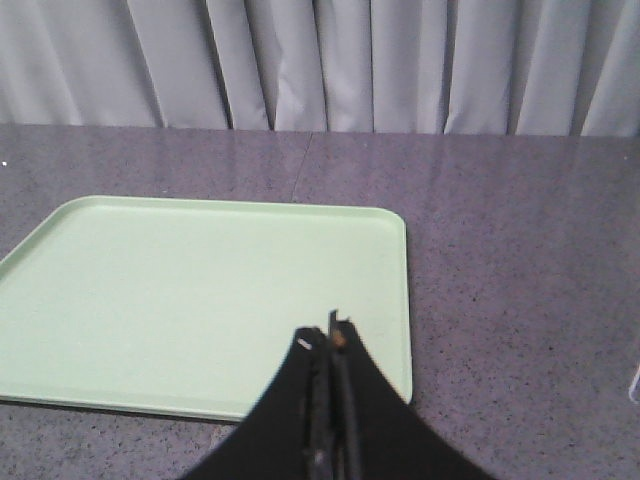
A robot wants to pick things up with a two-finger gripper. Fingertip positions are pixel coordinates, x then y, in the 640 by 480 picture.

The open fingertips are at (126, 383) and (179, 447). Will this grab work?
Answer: Yes

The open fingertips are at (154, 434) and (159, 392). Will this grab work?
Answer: Yes

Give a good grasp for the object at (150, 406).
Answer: [[131, 430], [148, 391]]

